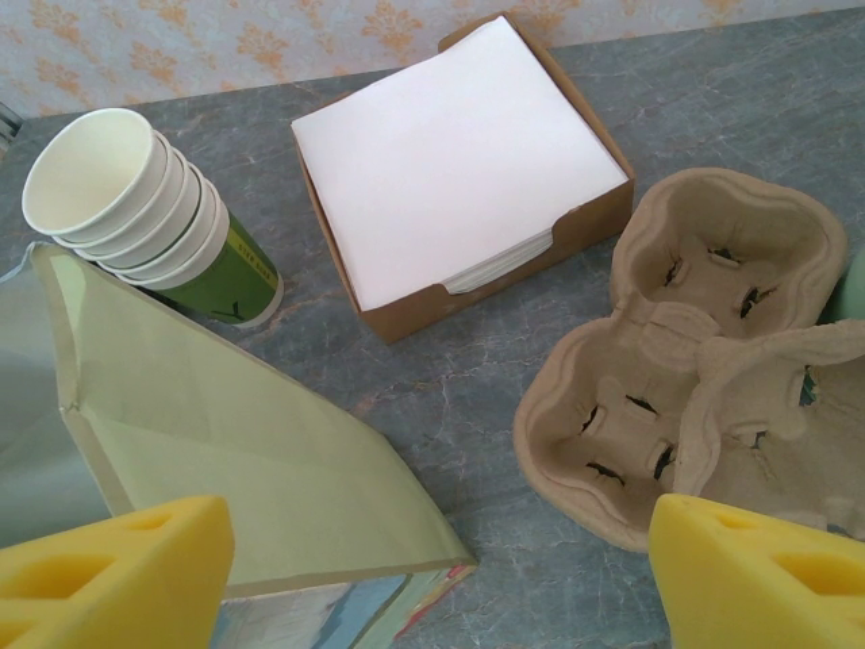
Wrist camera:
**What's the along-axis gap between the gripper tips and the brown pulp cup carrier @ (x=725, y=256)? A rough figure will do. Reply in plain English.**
The remaining forward travel before the fingers are even with the brown pulp cup carrier @ (x=725, y=256) is 24 cm.

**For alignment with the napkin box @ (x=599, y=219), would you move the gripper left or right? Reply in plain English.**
Relative to the end effector, the napkin box @ (x=599, y=219) falls on the right.

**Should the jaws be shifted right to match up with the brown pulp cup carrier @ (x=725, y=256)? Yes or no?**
Yes

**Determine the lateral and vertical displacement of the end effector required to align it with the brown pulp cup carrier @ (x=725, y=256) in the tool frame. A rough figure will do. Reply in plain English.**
The alignment correction needed for the brown pulp cup carrier @ (x=725, y=256) in gripper coordinates is 18 cm to the right and 3 cm down.

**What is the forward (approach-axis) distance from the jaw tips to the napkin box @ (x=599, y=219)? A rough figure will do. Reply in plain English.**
The along-axis distance from the fingertips to the napkin box @ (x=599, y=219) works out to 29 cm.

